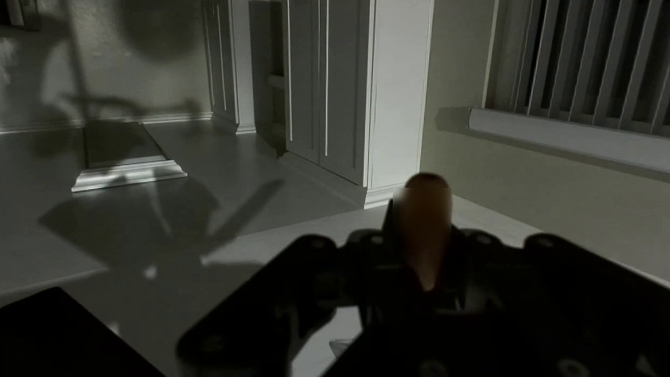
Q: distance between pixel (322,71) and the tan knob @ (425,226) in m? Round it. Just the number.
Answer: 1.9
Not the pixel distance, the real one: how far is pixel (51,97) from pixel (392,149) in m? Round it. Just the number.
Answer: 3.0
Please give distance of pixel (146,80) from pixel (627,249). Give it in m. Round it. Just the number.
Answer: 3.6
Let me know the depth of pixel (51,97). Give it in m. Round it. Just the number.
Answer: 3.2
